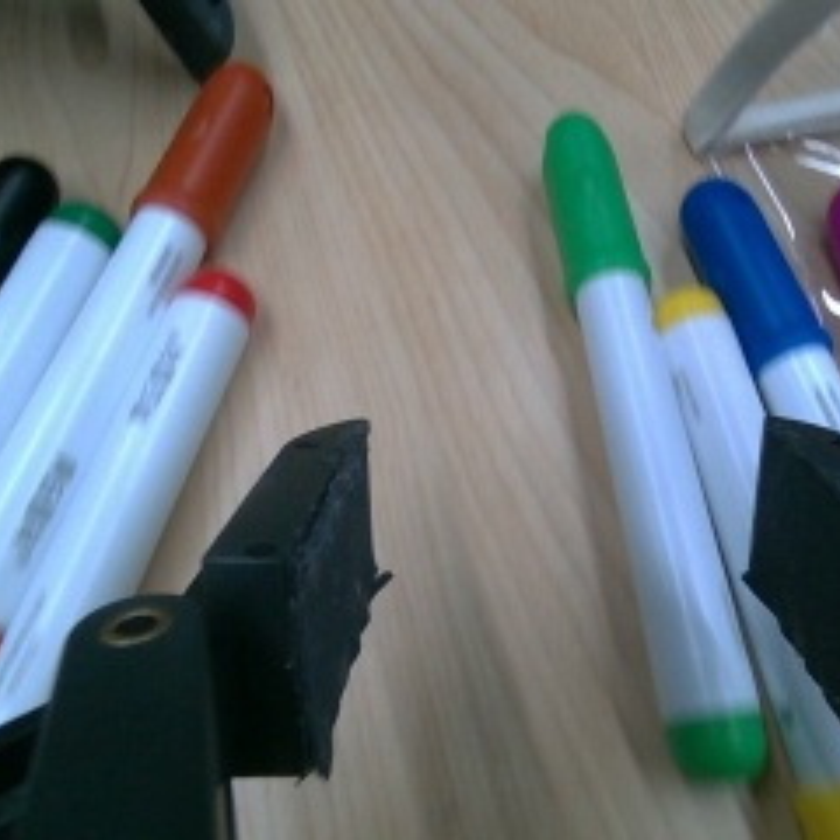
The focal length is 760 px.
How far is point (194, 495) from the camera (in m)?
0.137
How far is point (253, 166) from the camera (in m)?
0.175
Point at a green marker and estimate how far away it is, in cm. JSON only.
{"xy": [698, 656], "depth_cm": 11.6}
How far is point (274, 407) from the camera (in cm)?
14.6
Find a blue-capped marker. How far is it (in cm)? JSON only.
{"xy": [740, 260], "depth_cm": 15.1}
